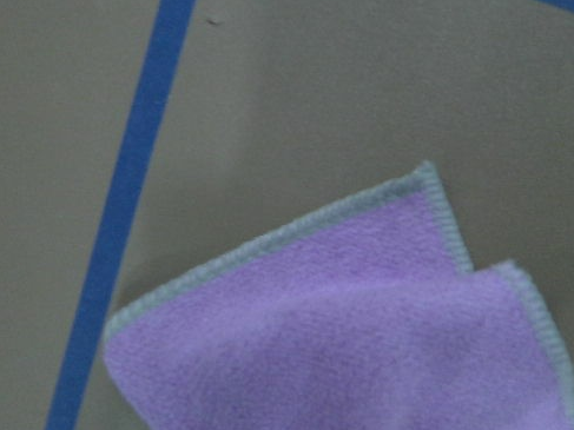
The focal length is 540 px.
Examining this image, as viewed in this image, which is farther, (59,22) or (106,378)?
(106,378)

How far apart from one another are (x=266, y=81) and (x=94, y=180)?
2.42 inches

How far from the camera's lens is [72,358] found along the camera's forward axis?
0.601ft

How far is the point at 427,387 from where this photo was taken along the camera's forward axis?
156 mm

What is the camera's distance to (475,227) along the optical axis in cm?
15.8

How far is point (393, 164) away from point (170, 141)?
0.067 m

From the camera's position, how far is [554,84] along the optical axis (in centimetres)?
14.8

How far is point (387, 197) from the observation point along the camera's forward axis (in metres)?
0.160

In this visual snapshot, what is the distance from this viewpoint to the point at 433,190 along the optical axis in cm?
15.7

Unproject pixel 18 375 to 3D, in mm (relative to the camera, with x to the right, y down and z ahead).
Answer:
(-90, 54, 186)

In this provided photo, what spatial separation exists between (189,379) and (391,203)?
0.078 m

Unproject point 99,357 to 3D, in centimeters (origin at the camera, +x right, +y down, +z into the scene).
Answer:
(-6.2, 4.7, 18.2)

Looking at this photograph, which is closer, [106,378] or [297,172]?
[297,172]

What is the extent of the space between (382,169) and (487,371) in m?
0.066

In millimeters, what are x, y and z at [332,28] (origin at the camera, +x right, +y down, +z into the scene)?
(13, -53, 153)

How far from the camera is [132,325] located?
0.544 feet

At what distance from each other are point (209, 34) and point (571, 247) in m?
0.122

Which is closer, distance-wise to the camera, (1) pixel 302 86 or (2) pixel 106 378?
(1) pixel 302 86

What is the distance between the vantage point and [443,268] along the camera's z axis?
0.160m

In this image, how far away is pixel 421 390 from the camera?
15.6 cm

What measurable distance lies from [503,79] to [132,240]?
12.0cm
